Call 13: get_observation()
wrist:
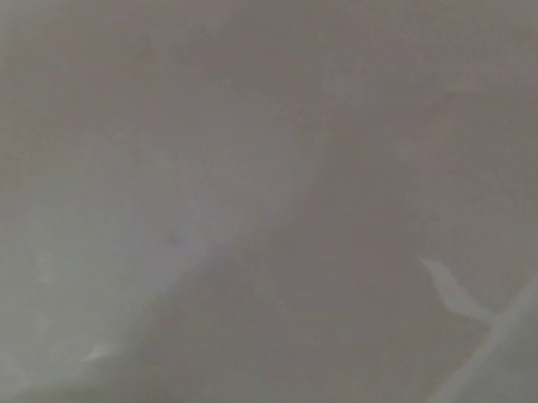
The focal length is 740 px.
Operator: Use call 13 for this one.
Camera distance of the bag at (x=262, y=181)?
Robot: 0.165 m.
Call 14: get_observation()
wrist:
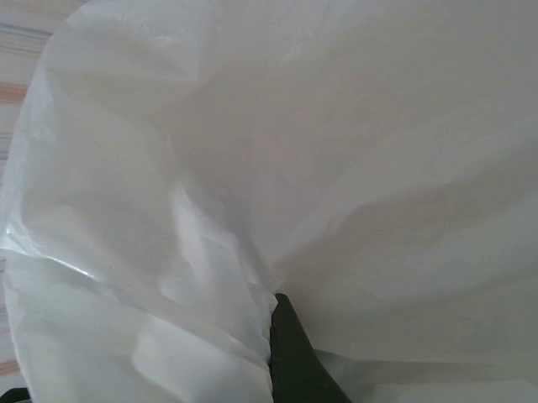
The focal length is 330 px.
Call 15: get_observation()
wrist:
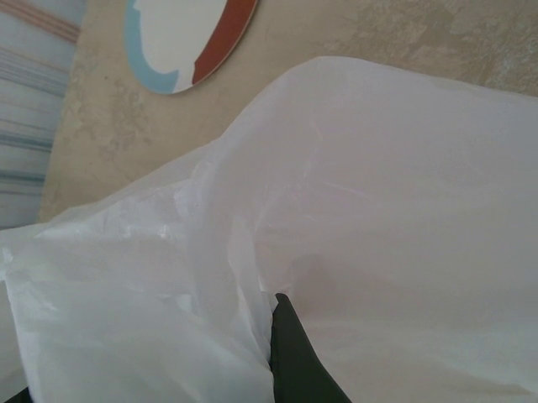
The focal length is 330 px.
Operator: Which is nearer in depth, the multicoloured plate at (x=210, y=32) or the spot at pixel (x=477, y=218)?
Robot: The spot at pixel (x=477, y=218).
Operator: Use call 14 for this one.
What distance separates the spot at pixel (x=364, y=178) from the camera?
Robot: 0.172 m.
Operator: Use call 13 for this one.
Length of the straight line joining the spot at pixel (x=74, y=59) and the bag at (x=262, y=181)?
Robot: 0.052 m.
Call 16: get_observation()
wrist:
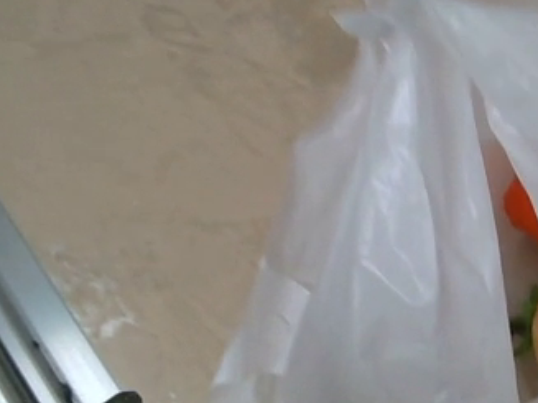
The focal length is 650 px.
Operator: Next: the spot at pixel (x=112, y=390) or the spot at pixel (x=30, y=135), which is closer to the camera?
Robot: The spot at pixel (x=112, y=390).
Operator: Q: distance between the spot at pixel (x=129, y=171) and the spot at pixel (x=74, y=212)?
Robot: 0.036 m.
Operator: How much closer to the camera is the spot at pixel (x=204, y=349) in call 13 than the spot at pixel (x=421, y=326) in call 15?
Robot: 0.057 m.
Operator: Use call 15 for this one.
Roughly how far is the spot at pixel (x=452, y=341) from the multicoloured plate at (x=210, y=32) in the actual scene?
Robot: 0.393 m.
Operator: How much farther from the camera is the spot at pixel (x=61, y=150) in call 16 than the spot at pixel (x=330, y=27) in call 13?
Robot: 0.213 m.
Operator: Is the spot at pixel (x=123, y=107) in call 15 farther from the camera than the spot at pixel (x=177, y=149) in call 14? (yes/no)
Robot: Yes.
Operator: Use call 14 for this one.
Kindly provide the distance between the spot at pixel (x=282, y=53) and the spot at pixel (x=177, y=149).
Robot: 0.082 m.
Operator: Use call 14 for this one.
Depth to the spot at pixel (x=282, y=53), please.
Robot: 0.187 m.
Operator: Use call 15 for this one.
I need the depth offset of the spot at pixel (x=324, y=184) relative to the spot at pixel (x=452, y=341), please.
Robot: 0.057 m.
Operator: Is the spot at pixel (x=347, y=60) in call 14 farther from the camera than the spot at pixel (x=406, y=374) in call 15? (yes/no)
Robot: No.
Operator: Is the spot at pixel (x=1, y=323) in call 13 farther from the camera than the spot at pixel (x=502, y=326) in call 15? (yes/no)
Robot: No.
